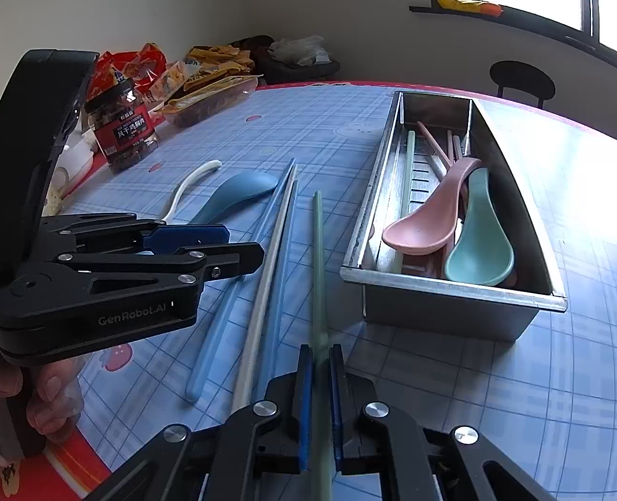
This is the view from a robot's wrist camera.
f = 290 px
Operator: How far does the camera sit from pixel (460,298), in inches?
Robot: 3.9 in
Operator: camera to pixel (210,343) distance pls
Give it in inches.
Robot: 5.6 in
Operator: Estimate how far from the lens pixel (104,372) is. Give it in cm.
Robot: 14.1 cm
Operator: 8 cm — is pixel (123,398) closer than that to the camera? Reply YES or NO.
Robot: NO
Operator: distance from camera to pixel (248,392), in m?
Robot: 0.122 m
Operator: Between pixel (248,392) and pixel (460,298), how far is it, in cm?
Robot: 10.1 cm
